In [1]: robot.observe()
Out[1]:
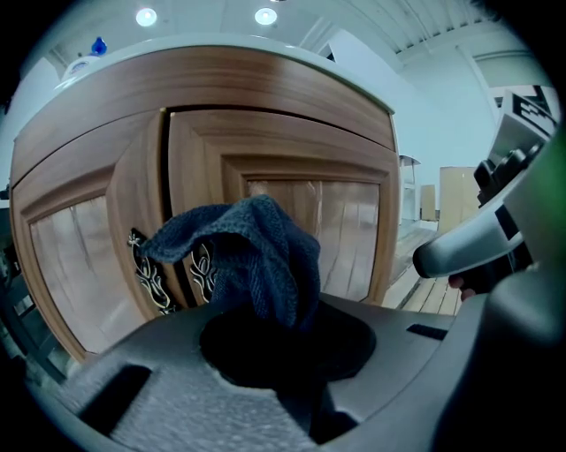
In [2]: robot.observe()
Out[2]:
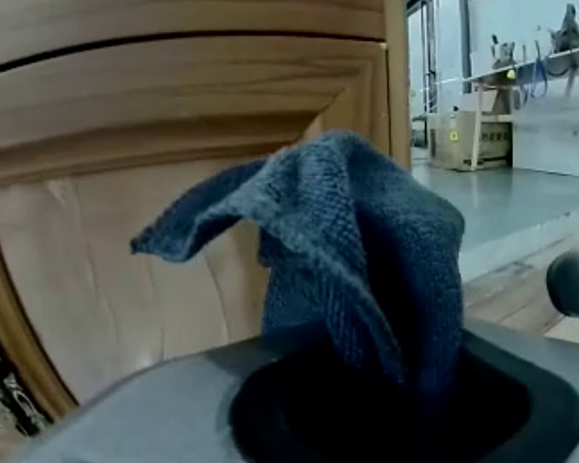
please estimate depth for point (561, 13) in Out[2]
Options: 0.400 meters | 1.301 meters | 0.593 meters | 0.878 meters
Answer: 0.878 meters
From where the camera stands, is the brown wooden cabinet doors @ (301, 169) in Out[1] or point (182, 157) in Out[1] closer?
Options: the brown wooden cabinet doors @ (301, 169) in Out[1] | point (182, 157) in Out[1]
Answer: point (182, 157) in Out[1]
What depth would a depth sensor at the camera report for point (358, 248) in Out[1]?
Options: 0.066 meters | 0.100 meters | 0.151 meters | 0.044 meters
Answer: 0.151 meters
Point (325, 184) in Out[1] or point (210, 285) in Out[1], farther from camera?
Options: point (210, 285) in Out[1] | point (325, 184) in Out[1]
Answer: point (325, 184) in Out[1]
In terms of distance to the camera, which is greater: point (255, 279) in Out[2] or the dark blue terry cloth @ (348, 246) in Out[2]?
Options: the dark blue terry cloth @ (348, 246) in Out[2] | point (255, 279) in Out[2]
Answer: point (255, 279) in Out[2]
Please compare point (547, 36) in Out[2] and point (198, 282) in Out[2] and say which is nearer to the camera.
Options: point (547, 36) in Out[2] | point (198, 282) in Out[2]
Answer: point (198, 282) in Out[2]
